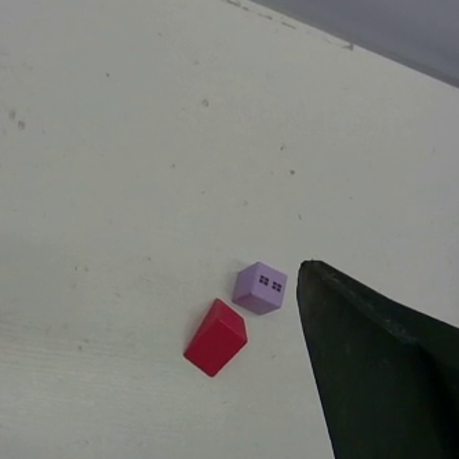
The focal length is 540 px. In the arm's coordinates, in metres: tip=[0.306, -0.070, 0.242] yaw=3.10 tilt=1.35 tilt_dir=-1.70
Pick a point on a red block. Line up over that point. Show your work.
Red block: pixel (221, 335)
Going straight down, the gripper lands at: (8, 410)
Offset right in the picture ≈ 0.145 m
Offset up in the picture ≈ 0.058 m
Picture right, in the arm's axes = (cos(yaw), sin(yaw)) = (cos(3.10), sin(3.10)) = (-0.999, 0.042)
Picture up, in the arm's axes = (-sin(yaw), cos(yaw)) = (-0.042, -0.999)
Move = offset right × picture right + offset up × picture up = 0.145 × (-0.999, 0.042) + 0.058 × (-0.042, -0.999) = (-0.147, -0.052) m
Goal = tip + move = (0.306, -0.070) + (-0.147, -0.052) = (0.159, -0.122) m
Distance to move = √((-0.147)² + (-0.052)²) = 0.156 m
Lined up before the move (within 0.02 m)? 0.156 ≥ 0.02, so no
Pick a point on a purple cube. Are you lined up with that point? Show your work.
Purple cube: pixel (259, 287)
Going straight down, the gripper lands at: (8, 410)
Offset right in the picture ≈ 0.178 m
Offset up in the picture ≈ 0.097 m
Picture right, in the arm's axes = (cos(yaw), sin(yaw)) = (cos(3.10), sin(3.10)) = (-0.999, 0.042)
Picture up, in the arm's axes = (-sin(yaw), cos(yaw)) = (-0.042, -0.999)
Move = offset right × picture right + offset up × picture up = 0.178 × (-0.999, 0.042) + 0.097 × (-0.042, -0.999) = (-0.182, -0.089) m
Goal = tip + move = (0.306, -0.070) + (-0.182, -0.089) = (0.124, -0.159) m
Distance to move = √((-0.182)² + (-0.089)²) = 0.203 m
Lined up (within 0.02 m)? 0.203 ≥ 0.02, so no
